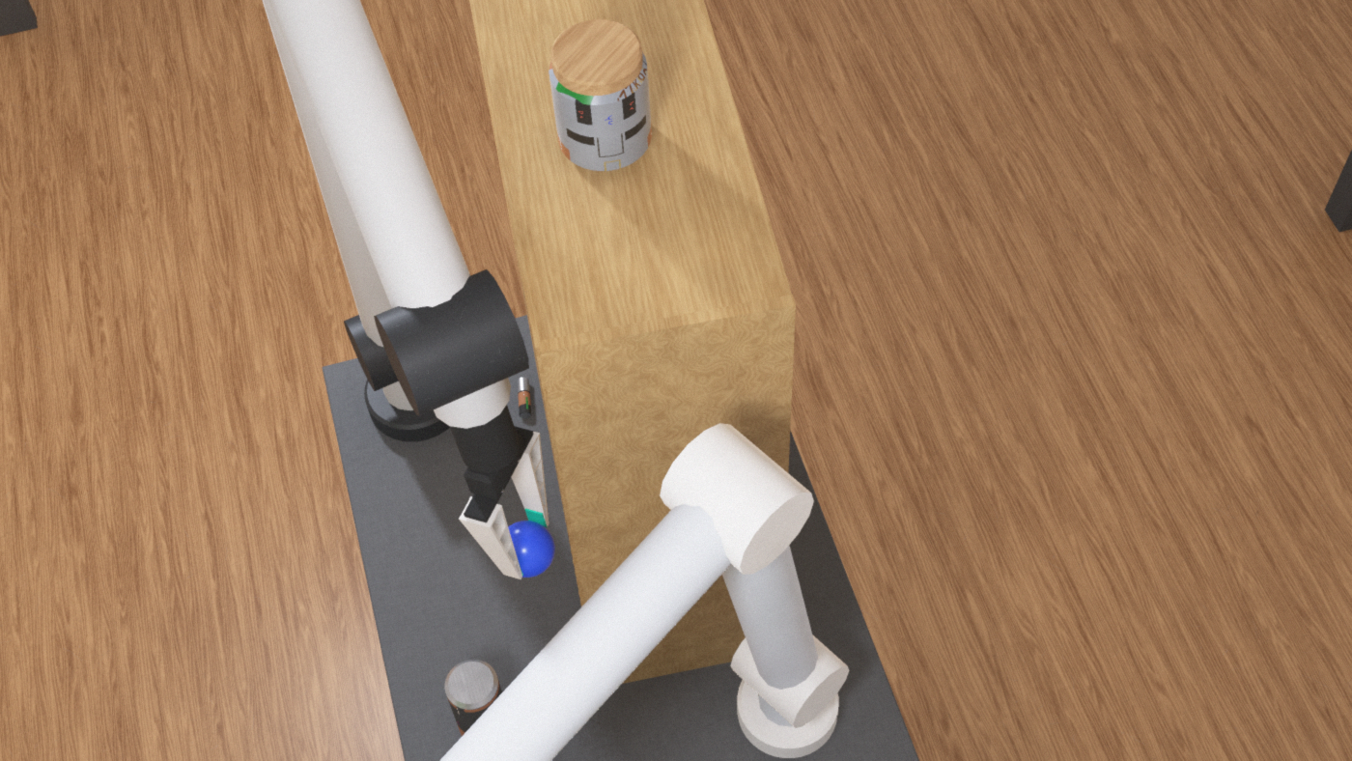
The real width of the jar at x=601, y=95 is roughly 0.07m.
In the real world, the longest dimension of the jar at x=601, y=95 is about 0.12m.
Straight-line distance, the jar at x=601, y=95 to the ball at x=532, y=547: 0.46m.
